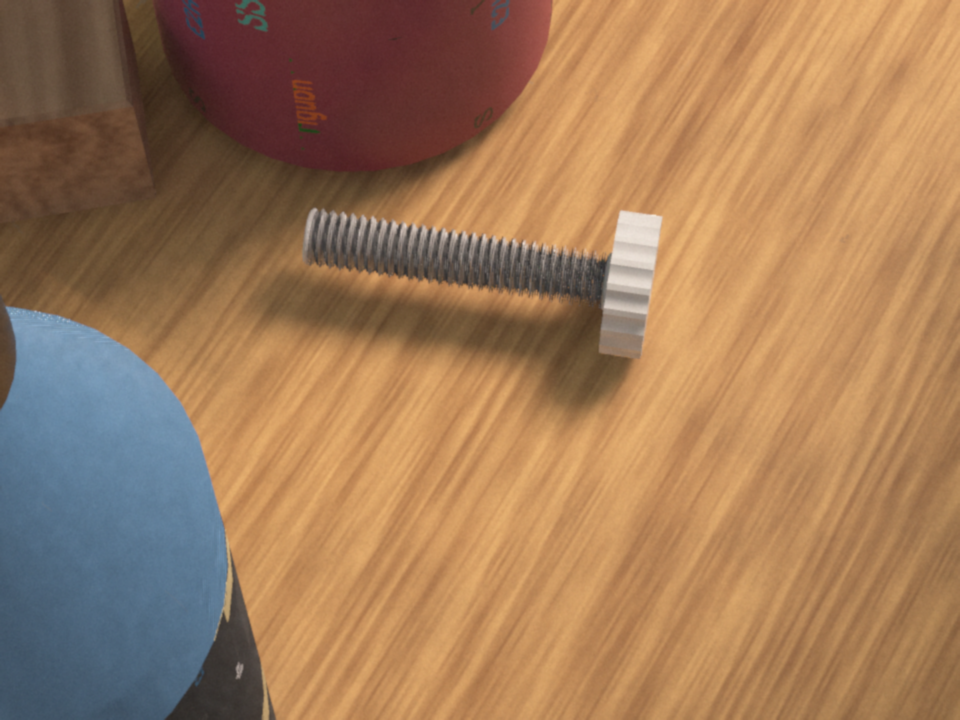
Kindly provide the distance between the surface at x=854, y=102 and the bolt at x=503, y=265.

around 9.3 cm

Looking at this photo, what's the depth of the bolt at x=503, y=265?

around 45.0 cm

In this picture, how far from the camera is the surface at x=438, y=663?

around 43.1 cm

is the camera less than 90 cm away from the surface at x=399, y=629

yes

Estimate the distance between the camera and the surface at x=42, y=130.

around 44.7 cm

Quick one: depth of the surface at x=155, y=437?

around 29.1 cm

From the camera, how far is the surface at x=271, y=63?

around 44.2 cm

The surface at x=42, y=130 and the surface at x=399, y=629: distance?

around 12.1 cm

